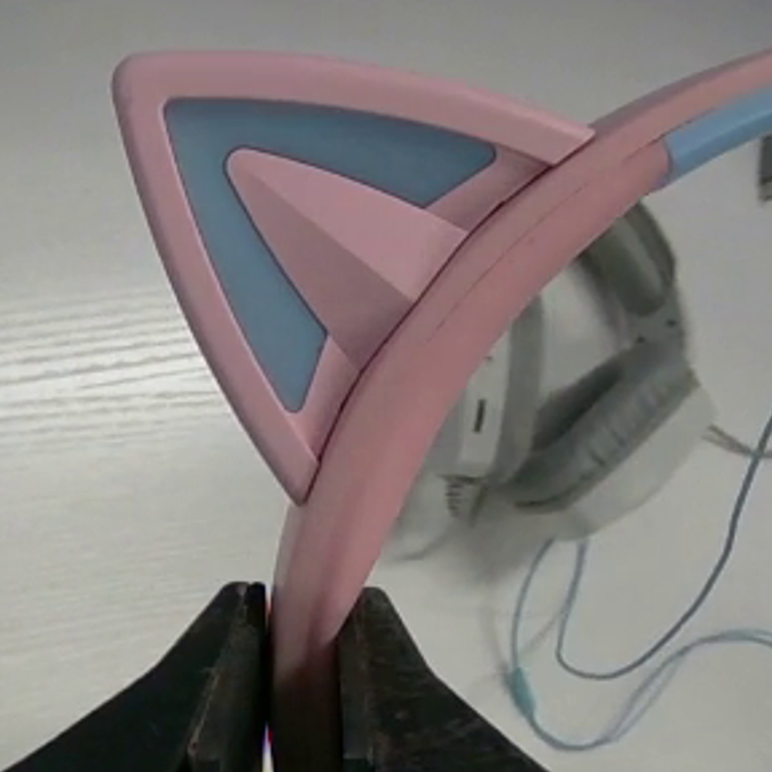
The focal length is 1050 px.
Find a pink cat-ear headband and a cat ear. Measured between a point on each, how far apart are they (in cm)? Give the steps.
Pink cat-ear headband: pixel (357, 221), depth ≈ 11.6 cm
Cat ear: pixel (312, 191), depth ≈ 11.5 cm
Offset across the image ≈ 0.6 cm
Depth offset = 11.6 − 11.5 = 0.1 cm
Total distance = √(offset across the image² + depth offset²) = √(0.6² + 0.1²) = 0.6 cm
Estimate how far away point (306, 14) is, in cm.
52.4
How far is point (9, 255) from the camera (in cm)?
43.7
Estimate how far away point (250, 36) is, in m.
0.507
